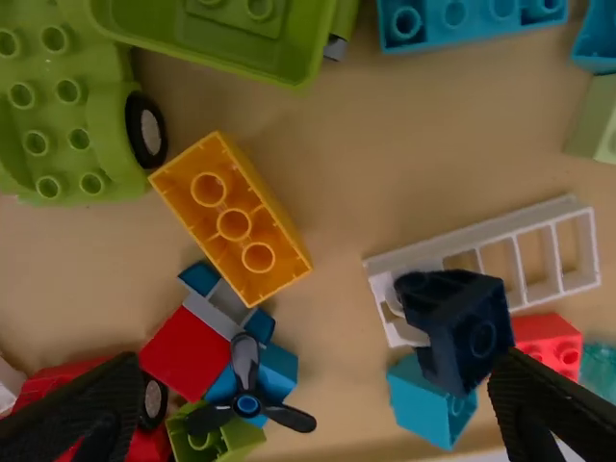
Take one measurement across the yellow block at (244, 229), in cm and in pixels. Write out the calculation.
True size ≈ 6.4 cm
Opposite edges: (184, 151), (286, 284)
Apparent size = √((286 − 184)² + (284 − 151)²) = 168 px
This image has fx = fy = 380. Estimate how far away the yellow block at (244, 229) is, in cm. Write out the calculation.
Depth = focal length × true size / apparent size = 380 × 6.4 / 168 = 14.5 cm
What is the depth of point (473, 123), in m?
0.157
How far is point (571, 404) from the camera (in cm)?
6.6
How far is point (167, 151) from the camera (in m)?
0.160
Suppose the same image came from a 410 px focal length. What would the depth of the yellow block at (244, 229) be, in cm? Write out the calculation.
Depth = focal length × true size / apparent size = 410 × 6.4 / 168 = 15.6 cm
